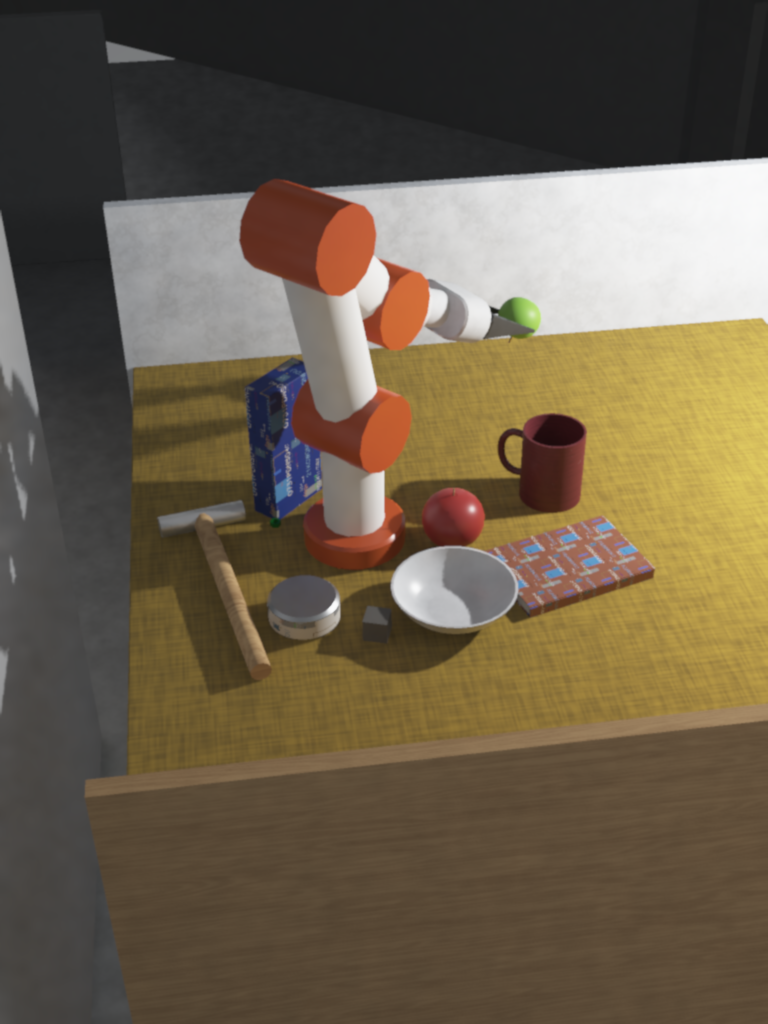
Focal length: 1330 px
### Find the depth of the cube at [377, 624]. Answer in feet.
about 5.1ft

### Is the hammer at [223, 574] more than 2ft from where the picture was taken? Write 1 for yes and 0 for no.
1

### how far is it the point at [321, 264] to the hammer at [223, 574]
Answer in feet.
about 1.4ft

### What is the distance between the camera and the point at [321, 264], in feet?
about 4.5ft

